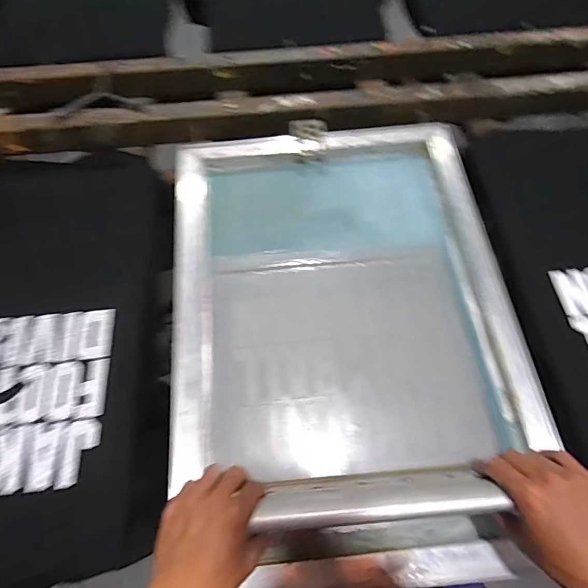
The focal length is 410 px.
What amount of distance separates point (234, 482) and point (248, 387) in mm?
165

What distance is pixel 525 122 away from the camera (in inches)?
35.78

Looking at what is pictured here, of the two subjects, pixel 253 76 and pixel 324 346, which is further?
pixel 253 76

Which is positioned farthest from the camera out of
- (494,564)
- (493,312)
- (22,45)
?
(22,45)

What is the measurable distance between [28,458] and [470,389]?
57.9 cm

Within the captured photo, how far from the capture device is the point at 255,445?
538mm

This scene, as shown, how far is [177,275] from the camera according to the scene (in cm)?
61.2

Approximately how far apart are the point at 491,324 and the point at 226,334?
0.372 metres

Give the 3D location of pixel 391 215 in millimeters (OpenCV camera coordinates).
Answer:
(162, -130, 685)

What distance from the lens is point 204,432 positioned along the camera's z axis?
20.77 inches

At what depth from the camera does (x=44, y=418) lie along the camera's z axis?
1.777 ft

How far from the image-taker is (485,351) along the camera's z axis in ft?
1.888

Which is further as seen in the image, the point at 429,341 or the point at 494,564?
the point at 429,341

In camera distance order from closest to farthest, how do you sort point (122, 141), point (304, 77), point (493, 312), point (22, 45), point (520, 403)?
1. point (520, 403)
2. point (493, 312)
3. point (122, 141)
4. point (304, 77)
5. point (22, 45)

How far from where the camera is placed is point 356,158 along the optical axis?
0.720 metres

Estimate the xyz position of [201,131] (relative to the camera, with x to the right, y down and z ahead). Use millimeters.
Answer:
(-167, -294, 743)

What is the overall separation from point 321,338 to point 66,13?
1068mm

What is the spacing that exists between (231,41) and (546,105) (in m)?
0.674

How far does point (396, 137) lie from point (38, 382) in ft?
2.241

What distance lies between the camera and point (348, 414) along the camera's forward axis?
0.550 meters

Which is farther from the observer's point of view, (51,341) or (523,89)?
(523,89)

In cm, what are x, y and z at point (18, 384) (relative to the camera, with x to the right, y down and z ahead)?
(-38.3, 12.5, 56.8)

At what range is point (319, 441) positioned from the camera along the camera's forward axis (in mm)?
538
